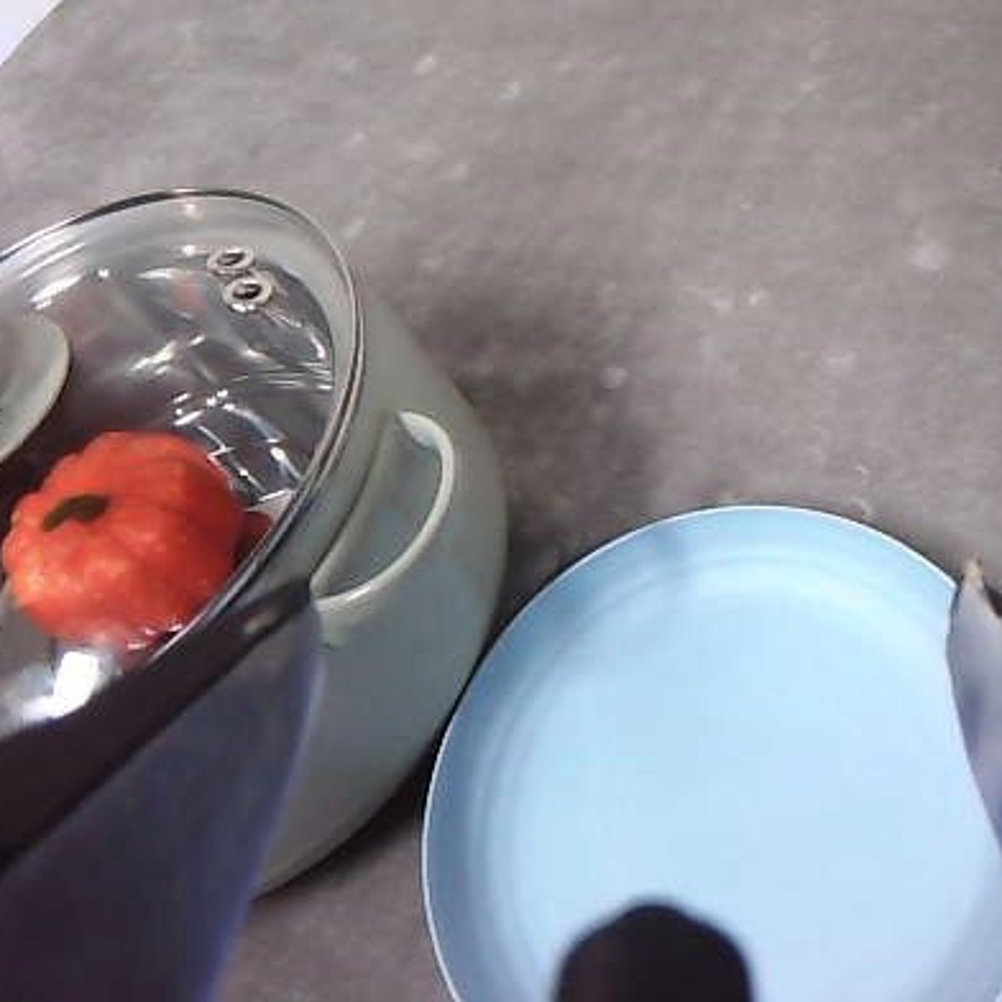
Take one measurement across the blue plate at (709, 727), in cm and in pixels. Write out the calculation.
True size: about 13.7 cm
Edge pixels: (727, 509), (727, 931)
Apparent size = 931 - 509 = 422 px
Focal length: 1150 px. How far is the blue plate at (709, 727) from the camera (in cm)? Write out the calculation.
Depth = focal length * true size / apparent size = 1150 * 13.7 / 422 = 37.3 cm
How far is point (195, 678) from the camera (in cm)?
9.9
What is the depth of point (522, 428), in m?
0.508
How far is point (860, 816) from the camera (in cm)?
36.2
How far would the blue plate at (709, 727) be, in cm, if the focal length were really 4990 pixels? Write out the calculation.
Depth = focal length * true size / apparent size = 4990 * 13.7 / 422 = 162.0 cm
